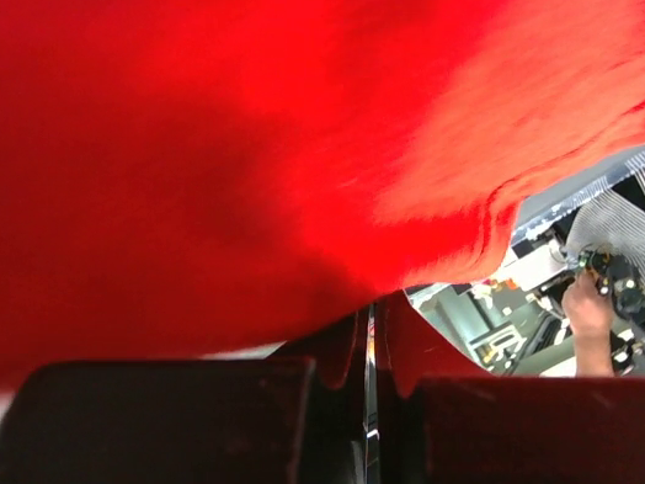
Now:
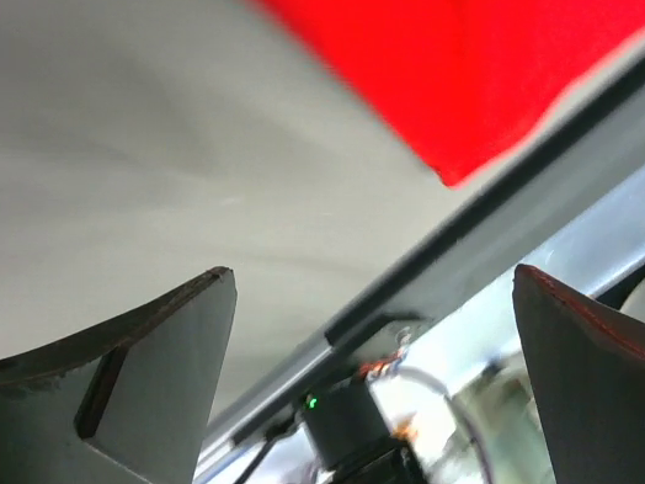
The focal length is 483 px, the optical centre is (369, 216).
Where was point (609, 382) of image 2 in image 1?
on the gripper
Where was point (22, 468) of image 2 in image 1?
on the gripper
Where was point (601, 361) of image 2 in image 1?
on the gripper
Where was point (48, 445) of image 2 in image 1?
on the gripper
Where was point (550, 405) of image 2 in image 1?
on the gripper
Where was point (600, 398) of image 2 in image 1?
on the gripper
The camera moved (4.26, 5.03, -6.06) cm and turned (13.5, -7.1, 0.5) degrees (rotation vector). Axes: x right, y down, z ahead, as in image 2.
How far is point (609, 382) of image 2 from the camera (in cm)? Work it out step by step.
In image 1: it moves with the camera, so can't triangulate
Estimated depth: about 8.7 cm
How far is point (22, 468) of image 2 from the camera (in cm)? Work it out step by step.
In image 1: it moves with the camera, so can't triangulate
Estimated depth: about 6.4 cm
